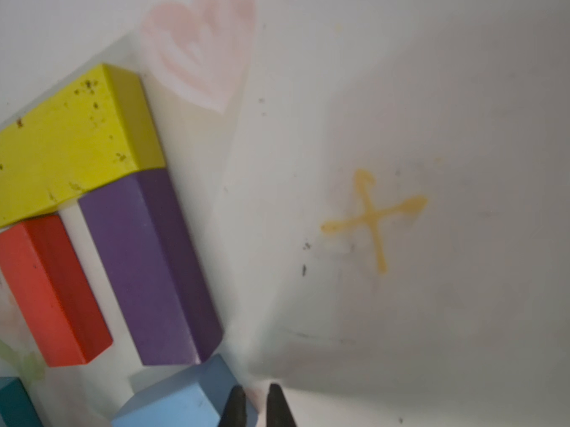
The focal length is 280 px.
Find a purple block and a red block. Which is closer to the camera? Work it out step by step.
Purple block: pixel (131, 210), depth ≈ 8.8 cm
Red block: pixel (32, 249), depth ≈ 11.3 cm
Comparison: 8.8 < 11.3
Answer: purple block
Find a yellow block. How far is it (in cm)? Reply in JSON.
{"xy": [86, 138], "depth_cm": 8.8}
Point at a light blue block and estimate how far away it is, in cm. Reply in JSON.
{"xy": [165, 425], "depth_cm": 11.0}
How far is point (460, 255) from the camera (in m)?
0.07
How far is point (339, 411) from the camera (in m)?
0.10
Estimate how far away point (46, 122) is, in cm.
9.2
